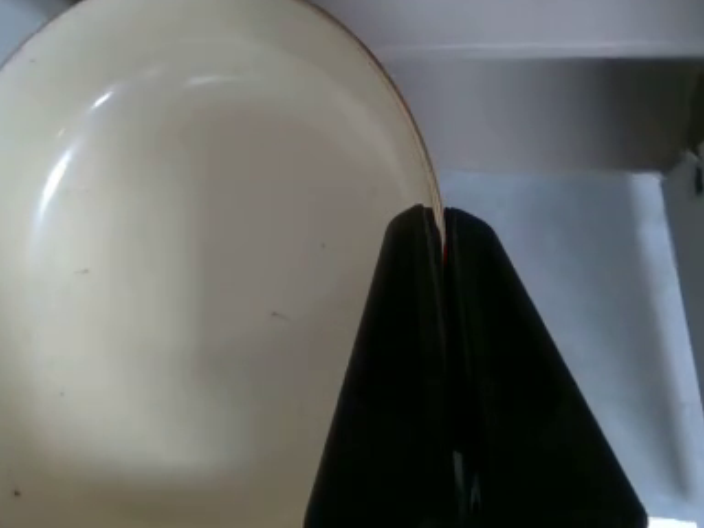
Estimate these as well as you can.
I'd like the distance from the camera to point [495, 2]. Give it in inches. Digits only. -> 12.4
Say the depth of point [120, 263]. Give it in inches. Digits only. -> 7.1
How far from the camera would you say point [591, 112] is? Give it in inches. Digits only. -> 21.3
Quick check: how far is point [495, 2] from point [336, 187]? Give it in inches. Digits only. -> 8.4
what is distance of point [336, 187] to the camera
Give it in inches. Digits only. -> 6.3
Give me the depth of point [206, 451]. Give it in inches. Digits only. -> 6.9
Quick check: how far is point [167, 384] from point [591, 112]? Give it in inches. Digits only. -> 19.2
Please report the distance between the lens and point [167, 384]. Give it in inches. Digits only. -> 7.0
